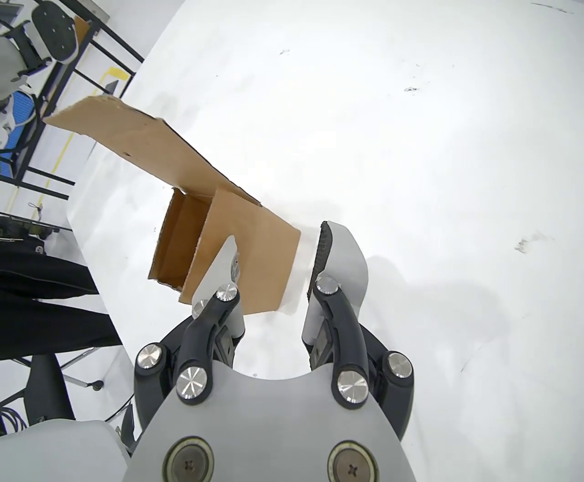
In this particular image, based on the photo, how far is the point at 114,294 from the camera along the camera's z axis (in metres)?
0.343

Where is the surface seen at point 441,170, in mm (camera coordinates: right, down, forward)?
(132, -55, 169)

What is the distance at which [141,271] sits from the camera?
321 millimetres

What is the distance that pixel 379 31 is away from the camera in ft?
0.712

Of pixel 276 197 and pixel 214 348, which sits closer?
pixel 214 348

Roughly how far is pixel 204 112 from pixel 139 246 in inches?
8.83

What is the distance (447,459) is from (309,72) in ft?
1.217

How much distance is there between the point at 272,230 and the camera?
17.8 cm

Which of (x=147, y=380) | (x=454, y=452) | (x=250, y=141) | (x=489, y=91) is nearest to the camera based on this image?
(x=147, y=380)

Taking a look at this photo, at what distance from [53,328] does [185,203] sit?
83.6cm

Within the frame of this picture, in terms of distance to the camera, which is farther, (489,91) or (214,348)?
(489,91)

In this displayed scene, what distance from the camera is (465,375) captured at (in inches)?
5.43

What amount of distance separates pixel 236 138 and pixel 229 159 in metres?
0.030

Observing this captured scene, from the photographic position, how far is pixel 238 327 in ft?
0.304

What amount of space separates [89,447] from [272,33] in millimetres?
650

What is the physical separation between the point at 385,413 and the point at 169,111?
18.42 inches

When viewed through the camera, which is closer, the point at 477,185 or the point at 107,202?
the point at 477,185

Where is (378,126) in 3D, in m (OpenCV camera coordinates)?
(0.095, -0.105, 0.200)

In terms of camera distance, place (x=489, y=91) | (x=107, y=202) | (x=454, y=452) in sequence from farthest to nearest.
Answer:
1. (x=107, y=202)
2. (x=489, y=91)
3. (x=454, y=452)

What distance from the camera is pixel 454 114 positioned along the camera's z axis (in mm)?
171

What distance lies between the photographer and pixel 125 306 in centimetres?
32.4

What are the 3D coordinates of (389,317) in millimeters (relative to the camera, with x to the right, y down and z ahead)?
(86, 62, 167)

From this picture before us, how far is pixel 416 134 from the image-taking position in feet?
0.601
